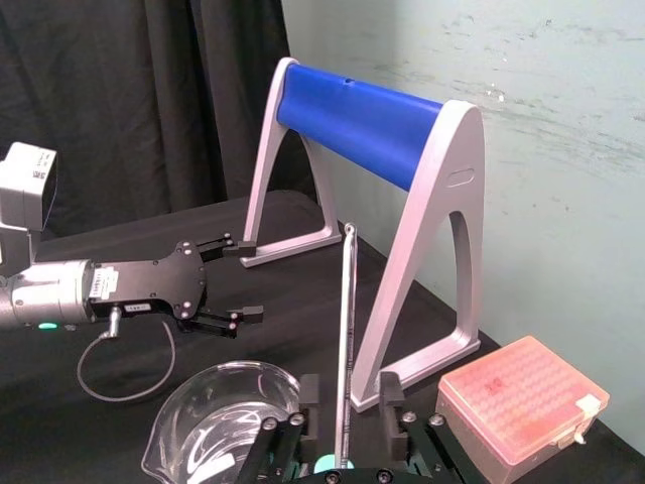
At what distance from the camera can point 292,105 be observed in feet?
1.526

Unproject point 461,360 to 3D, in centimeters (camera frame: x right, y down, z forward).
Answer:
(14.7, 12.2, 43.1)

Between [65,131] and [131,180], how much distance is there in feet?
0.689

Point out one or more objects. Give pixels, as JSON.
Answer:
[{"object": "thermometer", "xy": [348, 292]}]

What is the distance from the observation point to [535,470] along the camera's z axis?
1.089ft

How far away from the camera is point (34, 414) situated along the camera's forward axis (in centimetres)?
37.6

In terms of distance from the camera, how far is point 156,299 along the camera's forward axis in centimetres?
34.9

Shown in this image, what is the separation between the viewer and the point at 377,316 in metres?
0.339

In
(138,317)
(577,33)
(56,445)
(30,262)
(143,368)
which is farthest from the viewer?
(577,33)

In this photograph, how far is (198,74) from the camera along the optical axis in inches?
37.63

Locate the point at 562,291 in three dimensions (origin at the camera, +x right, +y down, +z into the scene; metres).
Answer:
(0.390, 0.072, 0.650)

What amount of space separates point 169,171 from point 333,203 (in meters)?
0.605

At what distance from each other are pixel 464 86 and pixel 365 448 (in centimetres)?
63.6

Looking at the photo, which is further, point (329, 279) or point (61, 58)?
point (61, 58)

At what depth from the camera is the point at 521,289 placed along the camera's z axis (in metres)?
0.724

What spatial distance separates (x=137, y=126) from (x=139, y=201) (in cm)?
21.1

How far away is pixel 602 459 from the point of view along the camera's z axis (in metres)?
0.339

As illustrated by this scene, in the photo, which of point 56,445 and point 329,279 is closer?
point 56,445
